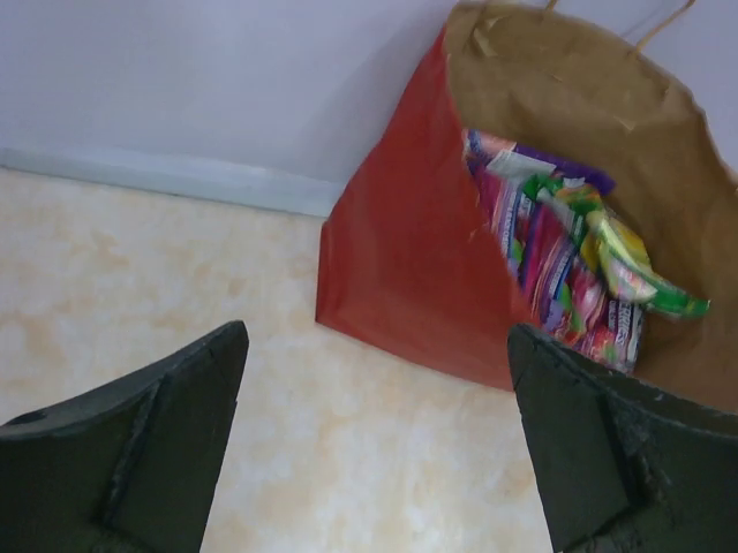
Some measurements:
1. How far should the end effector advance along its axis to be level with the bag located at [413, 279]?
around 11.4 centimeters
2. I need the approach-axis distance from the fingertips to the green packet located at [611, 248].
around 15.5 centimeters
3. Right or left: which way to slide the gripper toward the thin brown loop handle located at [667, 22]?
right
4. From the wrist camera, does the bag show up left or right of the gripper?
right
